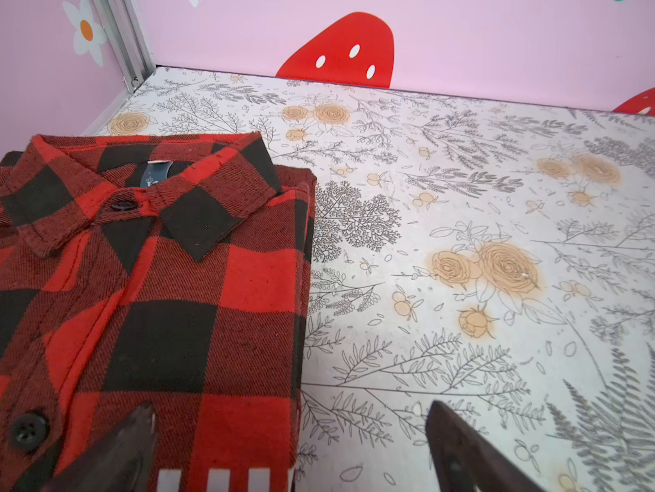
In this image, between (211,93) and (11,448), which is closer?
(11,448)

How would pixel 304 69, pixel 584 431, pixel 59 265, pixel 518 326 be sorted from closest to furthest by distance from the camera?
pixel 59 265 < pixel 584 431 < pixel 518 326 < pixel 304 69

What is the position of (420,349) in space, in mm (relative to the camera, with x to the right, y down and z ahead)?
(52, 55, 162)

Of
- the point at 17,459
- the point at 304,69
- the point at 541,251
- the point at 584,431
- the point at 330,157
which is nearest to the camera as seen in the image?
the point at 17,459

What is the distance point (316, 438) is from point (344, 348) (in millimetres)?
44

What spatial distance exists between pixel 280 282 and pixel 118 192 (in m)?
0.11

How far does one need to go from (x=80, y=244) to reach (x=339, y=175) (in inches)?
7.29

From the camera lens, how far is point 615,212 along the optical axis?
0.24 metres

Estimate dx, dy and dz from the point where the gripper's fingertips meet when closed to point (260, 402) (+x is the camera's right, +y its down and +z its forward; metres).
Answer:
(-0.016, 0.005, 0.014)

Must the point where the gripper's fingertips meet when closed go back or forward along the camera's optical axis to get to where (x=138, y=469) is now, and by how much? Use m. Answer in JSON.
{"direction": "back", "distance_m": 0.018}

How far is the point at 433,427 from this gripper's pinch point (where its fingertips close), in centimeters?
4.6

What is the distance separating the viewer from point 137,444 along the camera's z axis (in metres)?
0.07

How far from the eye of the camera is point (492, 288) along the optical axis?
0.625ft

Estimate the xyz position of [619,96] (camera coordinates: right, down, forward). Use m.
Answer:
(0.338, -0.162, 0.366)

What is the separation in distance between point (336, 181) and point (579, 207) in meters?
0.19

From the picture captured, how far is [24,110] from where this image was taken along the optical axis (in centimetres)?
25.2

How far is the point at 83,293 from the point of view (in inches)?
4.54

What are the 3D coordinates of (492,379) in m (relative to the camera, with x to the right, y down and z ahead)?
(0.087, 0.067, 0.157)

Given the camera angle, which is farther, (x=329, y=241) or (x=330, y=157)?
(x=330, y=157)

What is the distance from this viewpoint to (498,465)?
69 millimetres

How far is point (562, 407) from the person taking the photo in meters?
0.15

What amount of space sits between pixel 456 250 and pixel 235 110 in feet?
0.82

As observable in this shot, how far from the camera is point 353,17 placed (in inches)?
12.56

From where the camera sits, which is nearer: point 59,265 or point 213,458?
point 213,458

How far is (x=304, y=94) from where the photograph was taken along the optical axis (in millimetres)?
321

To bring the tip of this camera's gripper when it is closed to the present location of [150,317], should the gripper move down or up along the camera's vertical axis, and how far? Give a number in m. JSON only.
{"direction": "up", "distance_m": 0.022}

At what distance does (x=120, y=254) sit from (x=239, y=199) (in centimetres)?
6.9
